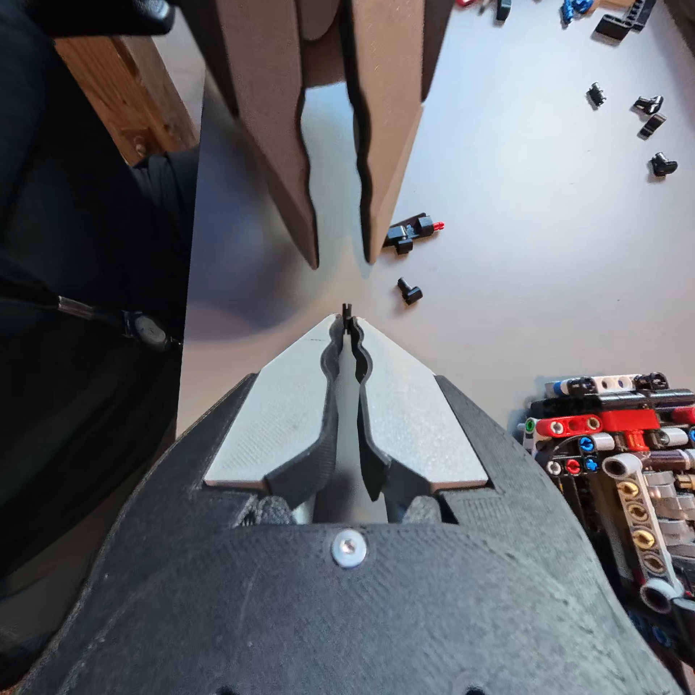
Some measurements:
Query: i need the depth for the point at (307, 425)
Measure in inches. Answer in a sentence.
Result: The estimated depth of the point at (307, 425) from the camera is 3.1 inches.
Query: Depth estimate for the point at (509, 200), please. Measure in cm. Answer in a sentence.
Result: The point at (509, 200) has a depth from the camera of 18.7 centimeters.
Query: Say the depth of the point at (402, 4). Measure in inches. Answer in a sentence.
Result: The estimated depth of the point at (402, 4) from the camera is 3.8 inches.
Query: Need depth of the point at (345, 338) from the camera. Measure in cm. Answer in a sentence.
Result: The camera is separated from the point at (345, 338) by 16.0 centimeters.
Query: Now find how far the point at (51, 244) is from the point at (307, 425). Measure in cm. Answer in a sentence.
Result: The direct distance between the point at (307, 425) and the point at (51, 244) works out to 18.1 centimeters.
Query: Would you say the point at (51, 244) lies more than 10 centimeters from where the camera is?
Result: yes
